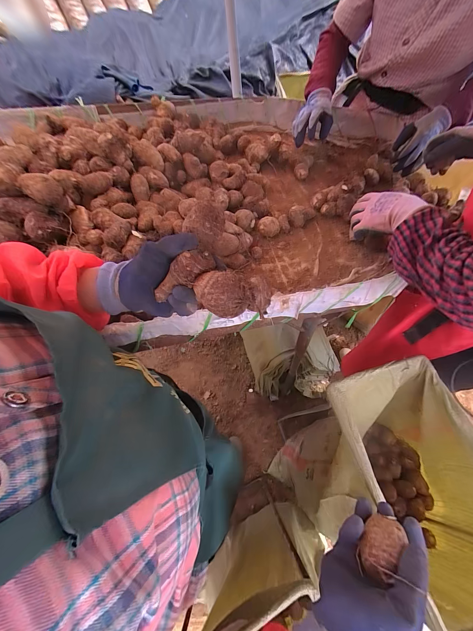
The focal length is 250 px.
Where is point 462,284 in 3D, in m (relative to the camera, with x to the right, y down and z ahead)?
(0.284, -0.039, 0.319)

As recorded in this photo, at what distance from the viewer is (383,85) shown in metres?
0.749

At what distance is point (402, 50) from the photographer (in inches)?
26.83

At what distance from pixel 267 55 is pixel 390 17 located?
51.35 inches

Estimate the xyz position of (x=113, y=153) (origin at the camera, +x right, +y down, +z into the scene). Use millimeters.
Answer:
(-272, -359, 562)

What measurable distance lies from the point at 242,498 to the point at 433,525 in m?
0.659

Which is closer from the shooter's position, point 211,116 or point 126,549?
point 126,549

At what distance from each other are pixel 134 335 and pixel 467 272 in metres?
0.465

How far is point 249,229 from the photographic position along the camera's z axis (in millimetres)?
595

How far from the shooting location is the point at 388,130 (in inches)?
32.28

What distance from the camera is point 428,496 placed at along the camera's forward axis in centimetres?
73.5

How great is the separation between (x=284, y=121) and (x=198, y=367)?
1135 mm

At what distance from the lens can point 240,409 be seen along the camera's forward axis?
49.38 inches

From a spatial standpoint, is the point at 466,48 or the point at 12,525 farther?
the point at 466,48

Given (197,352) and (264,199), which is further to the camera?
(197,352)

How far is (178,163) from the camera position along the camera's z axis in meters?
0.628

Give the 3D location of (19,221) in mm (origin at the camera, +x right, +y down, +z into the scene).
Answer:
(-388, -169, 454)

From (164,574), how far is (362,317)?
3.996 feet

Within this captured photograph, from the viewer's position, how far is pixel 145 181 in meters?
0.583

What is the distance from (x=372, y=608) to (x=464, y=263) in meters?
0.386

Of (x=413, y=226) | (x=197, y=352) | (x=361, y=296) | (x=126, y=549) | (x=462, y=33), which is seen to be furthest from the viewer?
(x=197, y=352)

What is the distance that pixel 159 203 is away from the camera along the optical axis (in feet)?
1.962

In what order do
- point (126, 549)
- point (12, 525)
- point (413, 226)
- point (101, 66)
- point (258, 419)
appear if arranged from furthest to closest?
point (101, 66) > point (258, 419) > point (413, 226) > point (126, 549) > point (12, 525)
